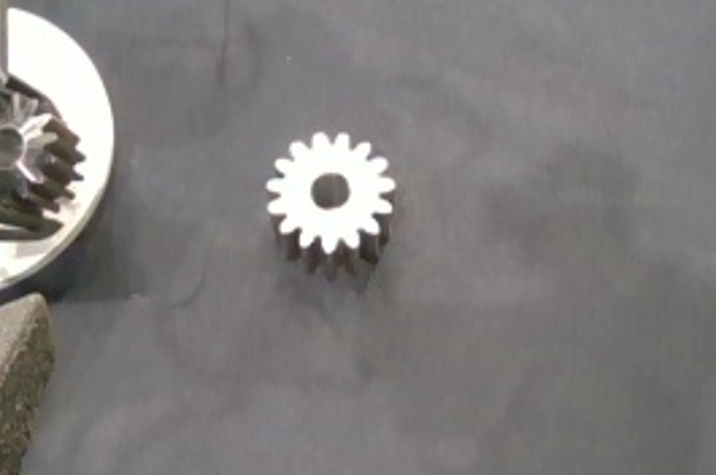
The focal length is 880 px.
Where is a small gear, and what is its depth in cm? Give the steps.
Pixel: (330, 209)
Edge pixels: (268, 203), (390, 203)
Span in pixels = 390 - 268 = 122 px
Actual span ~ 4.7 cm
Depth = focal length * actual span / span in pixels = 880 * 4.7 / 122 = 33.9 cm
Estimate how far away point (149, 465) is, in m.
0.354
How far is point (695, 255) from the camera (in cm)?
35.8
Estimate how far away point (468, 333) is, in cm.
35.7
